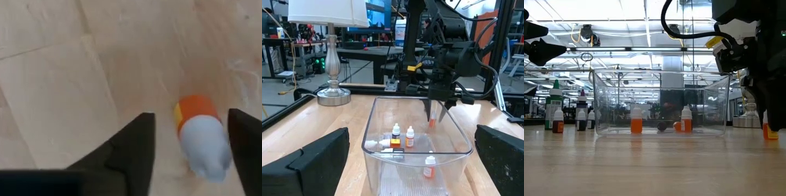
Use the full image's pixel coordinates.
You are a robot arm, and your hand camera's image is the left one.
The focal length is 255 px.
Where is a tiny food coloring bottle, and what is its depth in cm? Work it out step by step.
Position in the image: (202, 140)
Opposite edges: (181, 145), (225, 132)
Apparent size = √((225 − 181)² + (145 − 132)²) = 46 px
Actual size ≈ 1.7 cm
Distance = focal length × actual size ÷ apparent size = 255 × 1.7 ÷ 46 = 9.4 cm
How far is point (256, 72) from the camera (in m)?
0.117
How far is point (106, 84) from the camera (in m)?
0.114
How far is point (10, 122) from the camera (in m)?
0.117
